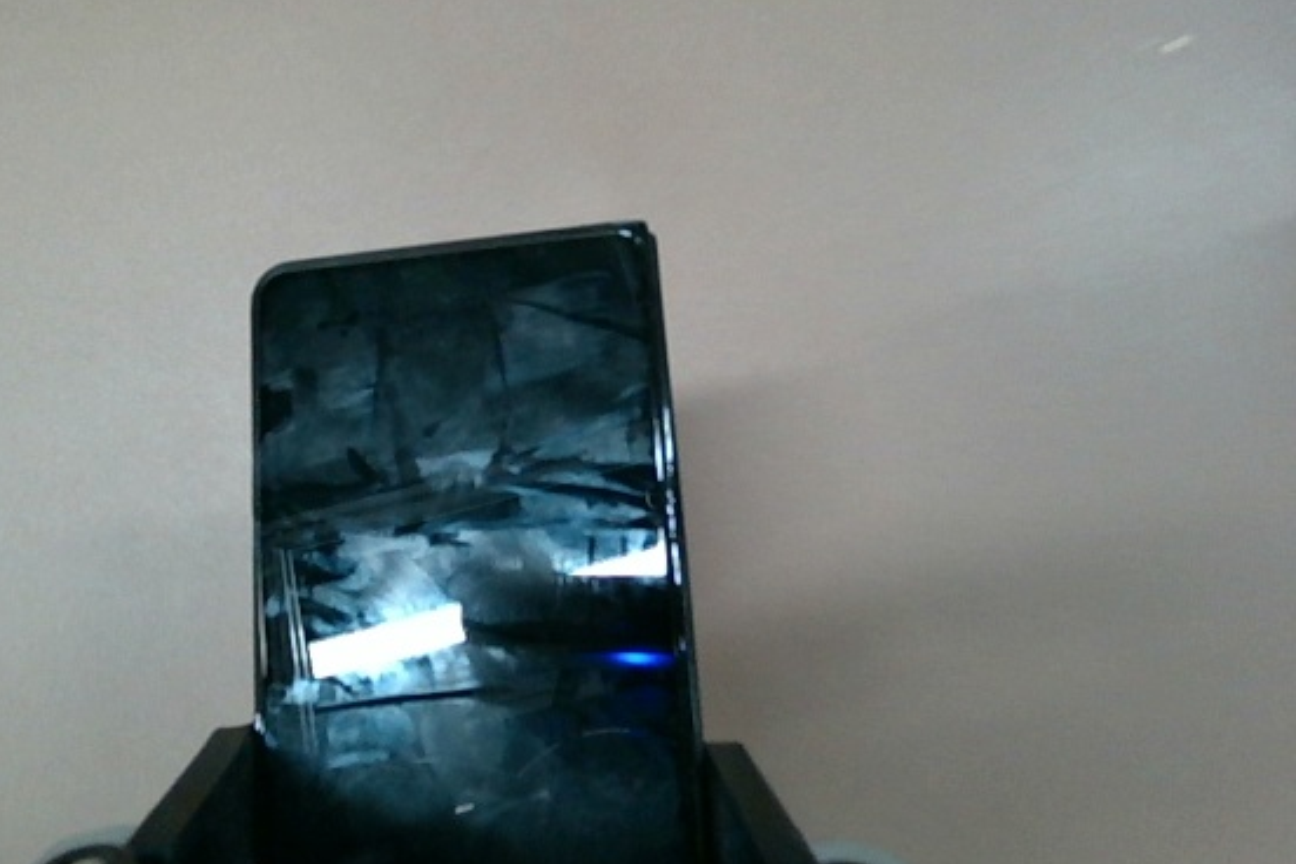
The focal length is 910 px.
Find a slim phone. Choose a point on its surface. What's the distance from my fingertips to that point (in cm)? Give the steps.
Where the fingertips would meet: at (490, 770), depth ≈ 16.4 cm
Slim phone: at (480, 818), depth ≈ 14.3 cm
Ahead = object depth - fingertip depth = 14.3 - 16.4 = -2.1 cm
Right of the fingertips ≈ 0.0 cm
Down from the fingertips ≈ 0.0 cm
Total distance = √(ahead² + right² + down²) = √((-2.1)² + 0.0² + 0.0²) = 2.1 cm
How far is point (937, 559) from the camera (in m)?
0.289
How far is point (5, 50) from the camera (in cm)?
30.3
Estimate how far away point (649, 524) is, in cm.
15.0
